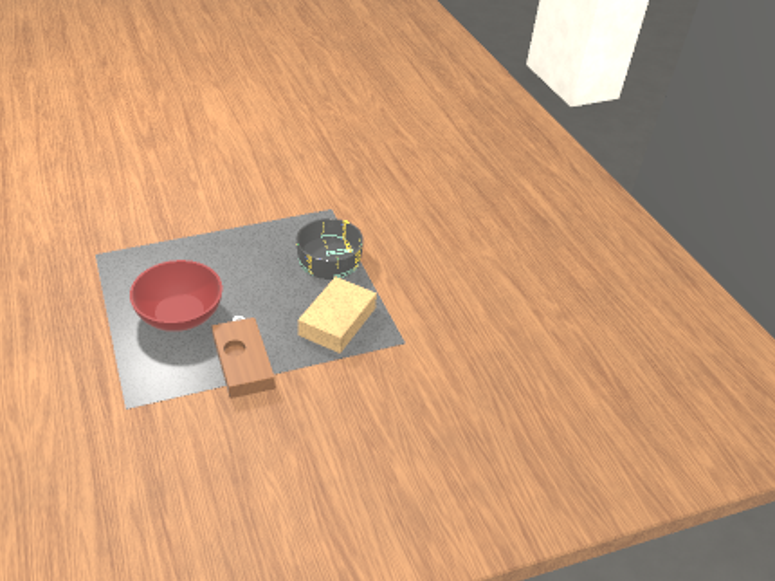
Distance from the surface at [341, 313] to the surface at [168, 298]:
20.4 cm
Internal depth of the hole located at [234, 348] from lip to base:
0.8 cm
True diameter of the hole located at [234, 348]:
2.4 cm
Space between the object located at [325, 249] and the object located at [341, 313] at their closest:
2.0 cm
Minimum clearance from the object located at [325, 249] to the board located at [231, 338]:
10.7 cm
